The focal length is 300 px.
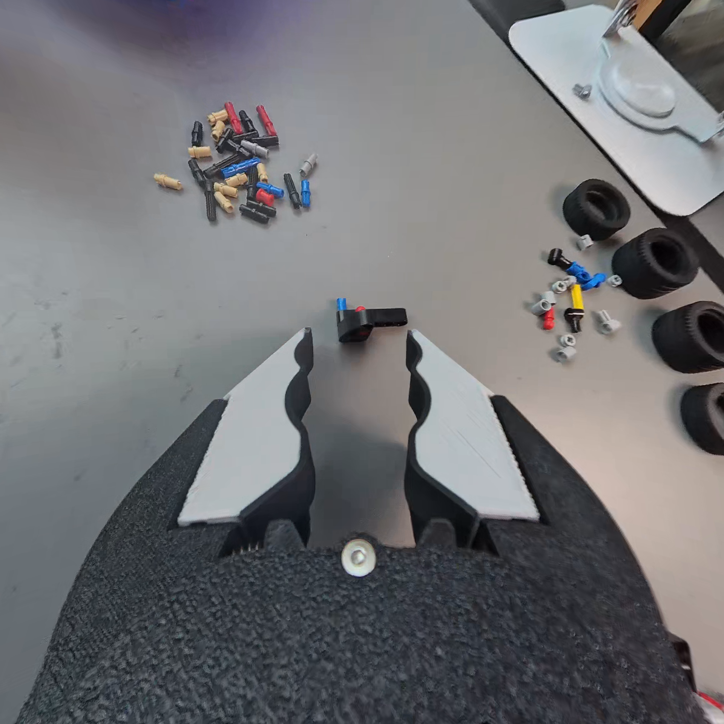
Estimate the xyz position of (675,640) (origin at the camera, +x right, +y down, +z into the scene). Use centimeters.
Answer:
(14.5, 12.9, 14.0)

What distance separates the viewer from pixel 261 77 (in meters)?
0.20

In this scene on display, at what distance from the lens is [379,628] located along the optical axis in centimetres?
4.4

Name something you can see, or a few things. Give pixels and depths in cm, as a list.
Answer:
- tyres [654, 263]: 19.1 cm
- small black assembly [368, 319]: 14.5 cm

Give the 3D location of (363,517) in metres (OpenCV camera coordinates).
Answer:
(0.001, 0.072, 0.141)

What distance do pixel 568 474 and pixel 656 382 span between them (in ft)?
0.61

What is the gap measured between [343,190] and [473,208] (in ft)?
0.29

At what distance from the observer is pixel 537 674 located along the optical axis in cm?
4.0

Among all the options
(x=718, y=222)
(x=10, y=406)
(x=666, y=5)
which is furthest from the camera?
(x=666, y=5)

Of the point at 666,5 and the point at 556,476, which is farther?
the point at 666,5

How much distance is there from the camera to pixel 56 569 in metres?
0.12

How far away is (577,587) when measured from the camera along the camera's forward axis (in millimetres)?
52

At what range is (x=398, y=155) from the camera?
20.8 centimetres

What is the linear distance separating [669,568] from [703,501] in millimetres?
47

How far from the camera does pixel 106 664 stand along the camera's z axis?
0.04 meters

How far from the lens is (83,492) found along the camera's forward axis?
12.5 centimetres

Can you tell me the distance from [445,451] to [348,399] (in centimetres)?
8.4

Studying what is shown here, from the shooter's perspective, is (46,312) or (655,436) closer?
(46,312)
